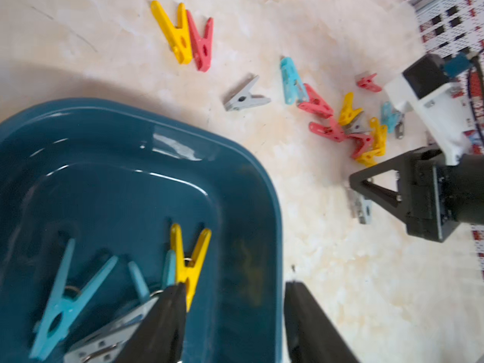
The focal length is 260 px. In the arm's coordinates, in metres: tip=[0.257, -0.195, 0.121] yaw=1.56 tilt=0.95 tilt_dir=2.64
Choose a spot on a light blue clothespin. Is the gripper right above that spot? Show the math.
Light blue clothespin: at (58, 316)
Spot straight below the gripper: (149, 271)
Error right in the image ≈ -0.050 m
Error up in the image ≈ -0.020 m
Image right, in the arm's axes = (cos(yaw), sin(yaw)) = (cos(1.56), sin(1.56)) = (0.011, 1.000)
Image up, in the arm's axes = (-sin(yaw), cos(yaw)) = (-1.000, 0.011)
Move = error right * image right + error up * image up = -0.050 * (0.011, 1.000) + (-0.020) * (-1.000, 0.011) = (0.019, -0.050) m
New position = tip + move = (0.257, -0.195) + (0.019, -0.050) = (0.276, -0.245) m
Distance to move = sqrt(0.019^2 + (-0.050)^2) = 0.053 m
Lined up (within 0.02 m)? 0.053 >= 0.02, so no
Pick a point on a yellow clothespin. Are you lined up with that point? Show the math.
Yellow clothespin: at (189, 265)
Spot straight below the gripper: (149, 271)
Error right in the image ≈ 0.027 m
Error up in the image ≈ 0.003 m
Image right, in the arm's axes = (cos(yaw), sin(yaw)) = (cos(1.56), sin(1.56)) = (0.011, 1.000)
Image up, in the arm's axes = (-sin(yaw), cos(yaw)) = (-1.000, 0.011)
Move = error right * image right + error up * image up = 0.027 * (0.011, 1.000) + 0.003 * (-1.000, 0.011) = (-0.003, 0.027) m
New position = tip + move = (0.257, -0.195) + (-0.003, 0.027) = (0.254, -0.168) m
Distance to move = sqrt((-0.003)^2 + 0.027^2) = 0.027 m
Lined up (within 0.02 m)? 0.027 >= 0.02, so no
